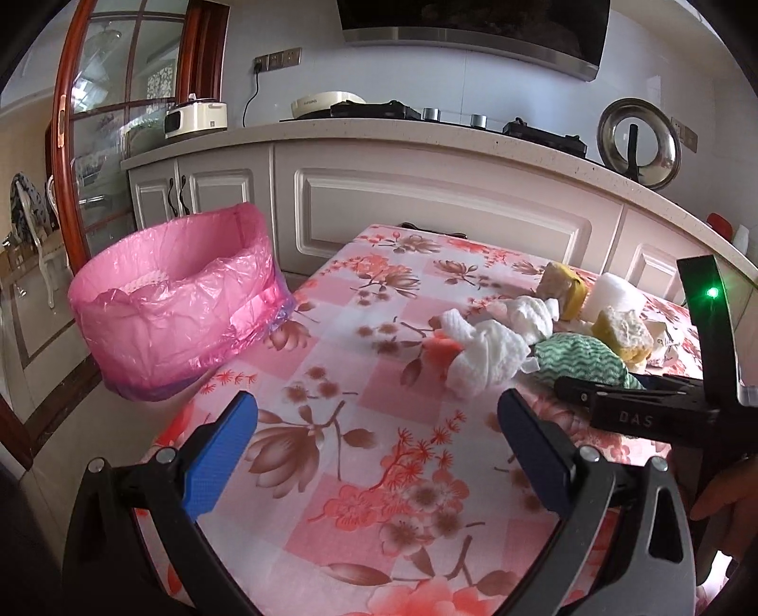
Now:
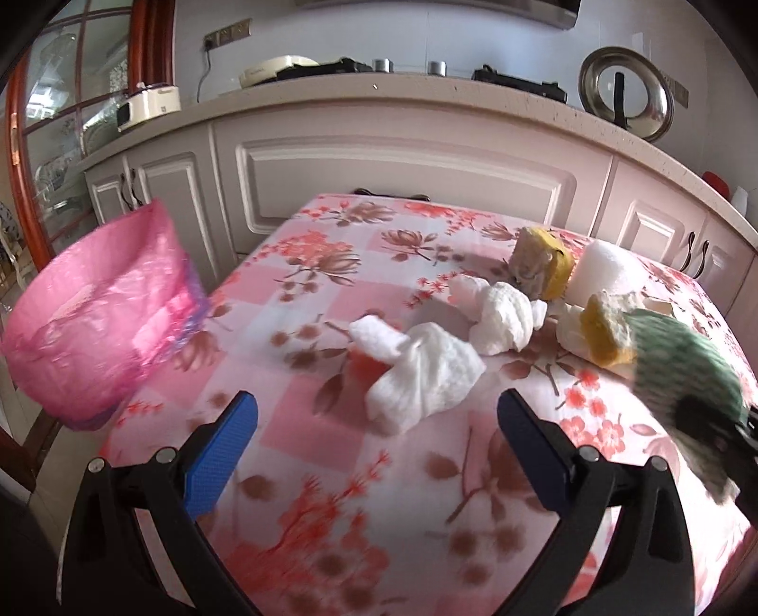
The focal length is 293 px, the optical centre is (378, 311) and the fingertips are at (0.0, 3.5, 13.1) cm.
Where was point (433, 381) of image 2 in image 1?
[496, 357]
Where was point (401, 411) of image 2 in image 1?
[475, 377]
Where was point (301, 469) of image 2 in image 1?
[395, 424]
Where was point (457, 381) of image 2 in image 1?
[512, 358]
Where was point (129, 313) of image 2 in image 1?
[237, 291]
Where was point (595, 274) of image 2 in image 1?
[604, 298]
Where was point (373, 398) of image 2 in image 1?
[454, 368]
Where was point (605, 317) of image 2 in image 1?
[611, 326]
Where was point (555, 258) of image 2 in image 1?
[573, 285]
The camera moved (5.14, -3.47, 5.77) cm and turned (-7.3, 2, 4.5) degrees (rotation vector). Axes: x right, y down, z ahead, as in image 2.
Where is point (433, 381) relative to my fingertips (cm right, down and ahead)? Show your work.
In image 1: (496, 357)
Lens distortion: small
Without the rotation = (496, 357) rotated by (7.3, -2, -4.5) degrees = (485, 310)
Shift in y = 310 - 381 = -71 px
Pixels from centre = 310 - 311 = -1 px
Depth = (focal length * move down - pixels from centre * move ahead) / shift = (293 * (-3.47) - (-1) * 5.77) / (-71) = (-1016.71 - (-5.77)) / (-71) = -1010.94 / (-71) = 14.2 cm
Right of the camera ≈ 2.8 cm
Down from the camera ≈ 3.5 cm
Offset = (right, down, depth) - fingertips = (2.8, 3.5, 14.2) - (0.0, 3.5, 13.1) = (2.8, 0.0, 1.1) cm
Between the fingers? maybe
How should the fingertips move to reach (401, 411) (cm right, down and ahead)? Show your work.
In image 1: (475, 377)
Lens distortion: small
Without the rotation = (475, 377) rotated by (7.3, -2, -4.5) degrees = (465, 331)
Shift in y = 331 - 411 = -80 px
Pixels from centre = 331 - 311 = 20 px
Depth = (focal length * move down - pixels from centre * move ahead) / shift = (293 * (-3.47) - 20 * 5.77) / (-80) = (-1016.71 - 115.4) / (-80) = -1132.11 / (-80) = 14.2 cm
Right of the camera ≈ 1.2 cm
Down from the camera ≈ 5.0 cm
Offset = (right, down, depth) - fingertips = (1.2, 5.0, 14.2) - (0.0, 3.5, 13.1) = (1.2, 1.5, 1.1) cm
Between the fingers? no
